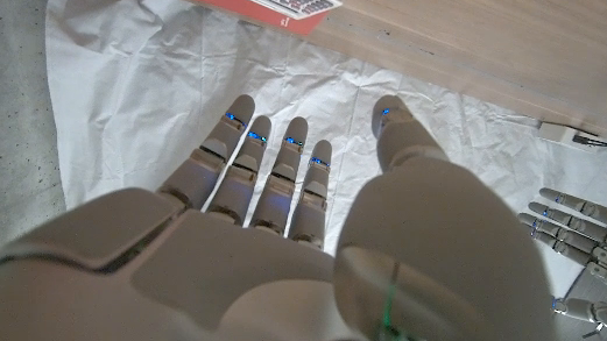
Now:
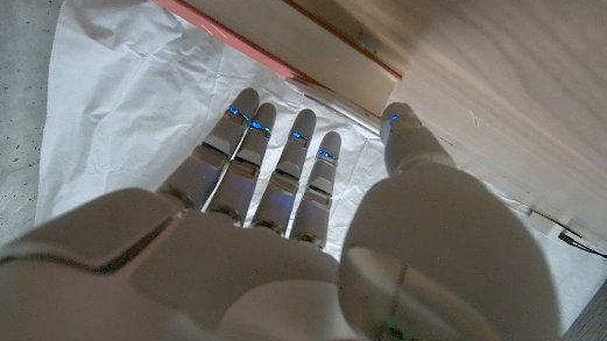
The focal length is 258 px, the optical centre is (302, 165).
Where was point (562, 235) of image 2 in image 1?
[576, 138]
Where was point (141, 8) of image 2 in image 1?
[118, 7]
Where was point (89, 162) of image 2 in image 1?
[104, 168]
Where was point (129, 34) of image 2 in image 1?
[113, 34]
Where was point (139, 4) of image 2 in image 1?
[115, 3]
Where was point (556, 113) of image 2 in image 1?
out of view
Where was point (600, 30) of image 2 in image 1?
out of view
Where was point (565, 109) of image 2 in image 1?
out of view
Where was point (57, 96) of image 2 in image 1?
[62, 109]
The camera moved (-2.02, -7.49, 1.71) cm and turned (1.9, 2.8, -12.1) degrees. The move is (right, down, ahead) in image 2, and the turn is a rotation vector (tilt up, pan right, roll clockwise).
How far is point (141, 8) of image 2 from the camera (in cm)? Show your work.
Same point in image 1: (118, 7)
Lens distortion: small, but non-square pixels can throw off triangulation
Estimated depth ≈ 51.7 cm
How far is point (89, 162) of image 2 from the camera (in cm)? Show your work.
Same point in image 1: (104, 168)
Lens distortion: small
Without the rotation = (104, 168) rotated by (-1.9, -2.8, 12.1) degrees = (87, 132)
Shift in y = 132 − 162 = -30 px
Pixels from centre = 132 − 165 = -33 px
Depth = (focal length × move down − pixels from centre × move ahead) ÷ shift = (258 × (-7.49) − (-33) × 1.71) ÷ (-30) = (-1932.42 − (-56.43)) ÷ (-30) = -1875.99 ÷ (-30) = 62.5 cm
